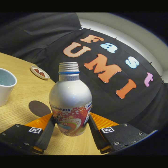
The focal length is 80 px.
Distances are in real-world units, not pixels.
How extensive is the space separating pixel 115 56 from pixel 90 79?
42.0 centimetres

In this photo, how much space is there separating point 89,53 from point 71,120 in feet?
2.750

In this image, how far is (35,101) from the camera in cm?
24.4

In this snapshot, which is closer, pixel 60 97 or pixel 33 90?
pixel 60 97

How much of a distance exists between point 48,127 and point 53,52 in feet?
3.108

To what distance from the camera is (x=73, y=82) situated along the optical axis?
0.325 feet

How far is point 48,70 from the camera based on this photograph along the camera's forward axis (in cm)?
82.9

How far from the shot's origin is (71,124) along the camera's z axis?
0.333 ft

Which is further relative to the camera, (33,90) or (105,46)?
(105,46)

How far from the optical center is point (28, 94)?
0.791 ft

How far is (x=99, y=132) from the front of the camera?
0.076 metres

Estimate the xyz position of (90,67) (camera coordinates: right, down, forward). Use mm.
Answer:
(76, -199, 781)

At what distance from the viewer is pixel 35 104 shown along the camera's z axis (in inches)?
9.01

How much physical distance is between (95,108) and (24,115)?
0.672 metres

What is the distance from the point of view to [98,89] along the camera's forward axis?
747 millimetres

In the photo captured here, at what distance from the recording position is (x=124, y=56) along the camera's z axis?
0.744 meters

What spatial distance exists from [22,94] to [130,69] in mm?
931

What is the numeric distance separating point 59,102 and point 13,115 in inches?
6.28

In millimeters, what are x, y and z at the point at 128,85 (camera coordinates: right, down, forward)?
(468, 15, 706)

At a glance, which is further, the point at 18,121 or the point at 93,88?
the point at 93,88

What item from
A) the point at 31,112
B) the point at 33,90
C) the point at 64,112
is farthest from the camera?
the point at 33,90

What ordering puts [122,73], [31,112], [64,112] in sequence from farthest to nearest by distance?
[122,73] > [31,112] > [64,112]

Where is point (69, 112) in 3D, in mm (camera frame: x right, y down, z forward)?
(-18, 42, 91)
